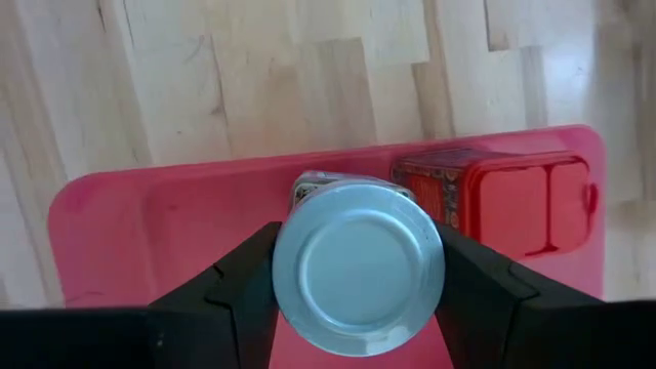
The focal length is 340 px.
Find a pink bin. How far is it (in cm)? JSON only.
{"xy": [124, 219], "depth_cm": 18.8}
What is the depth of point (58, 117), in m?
0.18
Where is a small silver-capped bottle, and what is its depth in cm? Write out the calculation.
Position in the image: (358, 265)
Edge pixels: (273, 250), (443, 284)
Size in the image = sqrt((443 - 273)**2 + (284 - 250)**2) = 173 px
Physical size ~ 4.5 cm
Depth = focal length * physical size / size in the image = 340 * 4.5 / 173 = 8.8 cm
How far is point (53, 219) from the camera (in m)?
0.18
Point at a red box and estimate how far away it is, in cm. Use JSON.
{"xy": [507, 206], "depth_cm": 14.2}
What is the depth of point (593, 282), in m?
0.27
